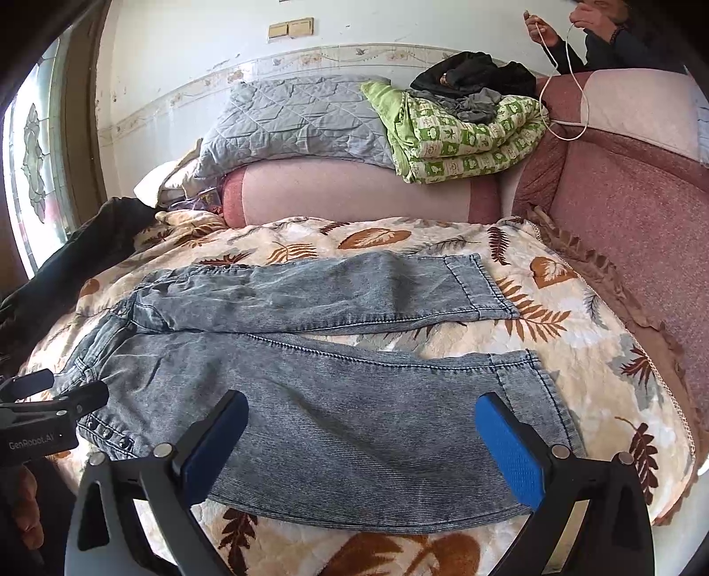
Is point [378, 270] or is point [215, 148] the farther one from the camera? Reply in plain English.
Point [215, 148] is more distant.

What distance is point [531, 375] from the camera at? Reply in plain English.
It's roughly 9.3 in from the lens.

In this photo, does point [359, 129] lie less than 36 in from the point the shot was taken from?
Yes.

How far would I have to move to get from point [378, 270] to point [359, 129] in a straight line? Reply in plain English.
Around 17.3 in.

Give me the range from the camera to point [191, 342]. Reply in plain English.
It's roughly 11.4 in from the lens.

Tell me the distance from the viewpoint to point [504, 270]. Reply in plain English.
Maybe 16.8 in.

